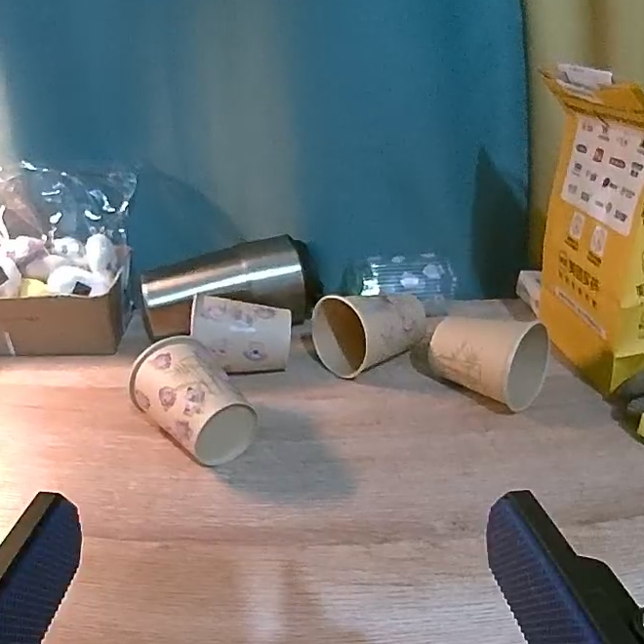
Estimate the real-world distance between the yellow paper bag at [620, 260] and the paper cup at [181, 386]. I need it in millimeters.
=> 342 mm
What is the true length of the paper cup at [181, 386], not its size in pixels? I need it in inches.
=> 4.1 in
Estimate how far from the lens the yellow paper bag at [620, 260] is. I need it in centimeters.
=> 41.1 cm
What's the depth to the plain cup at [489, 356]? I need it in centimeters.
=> 43.5 cm
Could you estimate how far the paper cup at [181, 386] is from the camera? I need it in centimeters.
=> 40.6 cm
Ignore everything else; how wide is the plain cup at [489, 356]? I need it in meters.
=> 0.060 m
